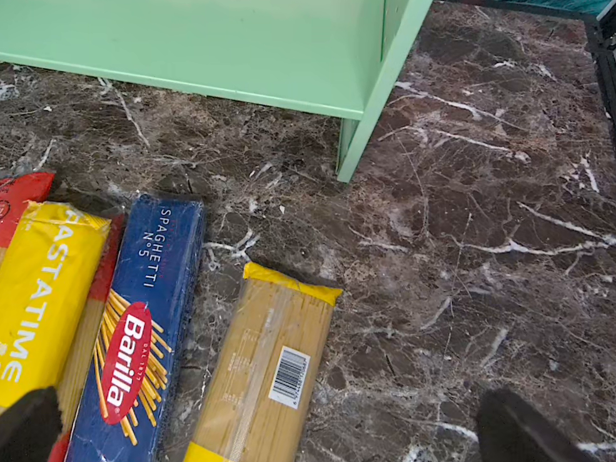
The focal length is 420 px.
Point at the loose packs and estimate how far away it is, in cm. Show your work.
Pixel: (126, 369)
Opposite edges: (95, 360), (174, 379)
Apparent span = sqrt((174 - 95)^2 + (379 - 360)^2) = 81 px
Physical span: about 6.4 cm
Distance = focal length * physical span / apparent span = 420 * 6.4 / 81 = 33.2 cm
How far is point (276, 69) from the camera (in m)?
0.353
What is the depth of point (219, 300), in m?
0.394
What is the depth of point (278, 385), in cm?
33.6
